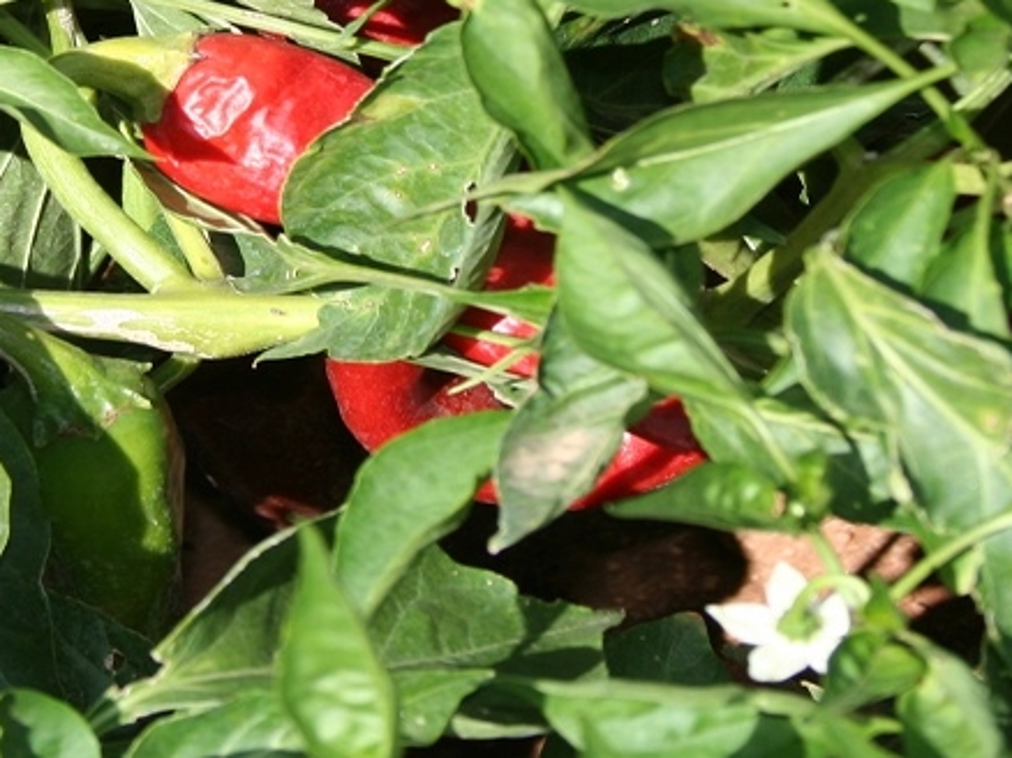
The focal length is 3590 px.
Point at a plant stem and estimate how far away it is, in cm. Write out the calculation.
Pixel: (100, 216)
Endpoints: (17, 123), (176, 287)
Size in pixels = √((176 − 17)² + (287 − 123)²) = 228 px
Actual size ≈ 4.5 cm
Depth = focal length × actual size / size in pixels = 3590 × 4.5 / 228 = 70.9 cm
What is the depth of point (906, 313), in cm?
54.0
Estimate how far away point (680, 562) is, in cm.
79.6
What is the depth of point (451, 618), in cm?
61.9
